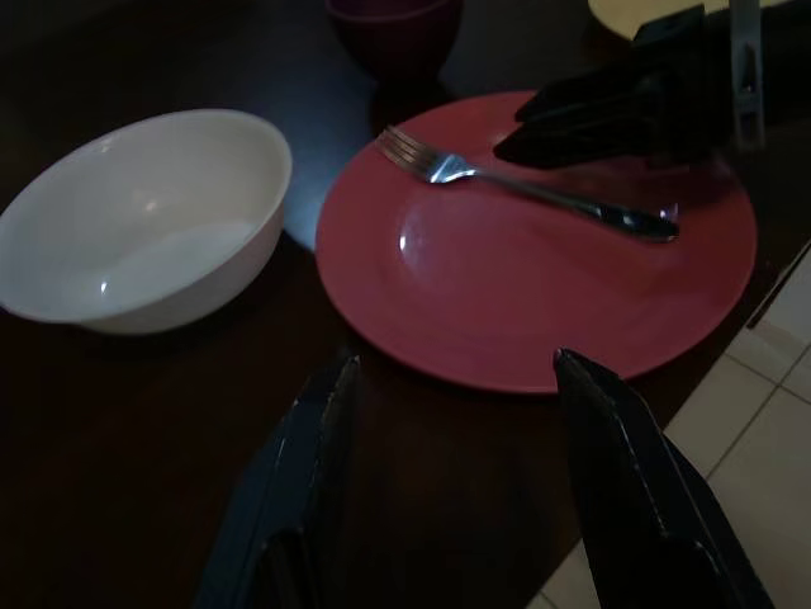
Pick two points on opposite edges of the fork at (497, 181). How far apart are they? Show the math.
Real size ≈ 16.8 cm
Opposite edges: (378, 144), (674, 238)
Apparent size = sqrt((674 - 378)^2 + (238 - 144)^2) = 311 px
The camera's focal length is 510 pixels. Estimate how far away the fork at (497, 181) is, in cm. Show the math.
Distance = focal length * real size / apparent size = 510 * 16.8 / 311 = 27.5 cm
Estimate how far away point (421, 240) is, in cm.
26.8
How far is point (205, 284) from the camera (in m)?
0.222
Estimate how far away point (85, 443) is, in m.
0.226
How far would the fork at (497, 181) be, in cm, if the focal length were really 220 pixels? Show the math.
Distance = focal length * real size / apparent size = 220 * 16.8 / 311 = 11.9 cm
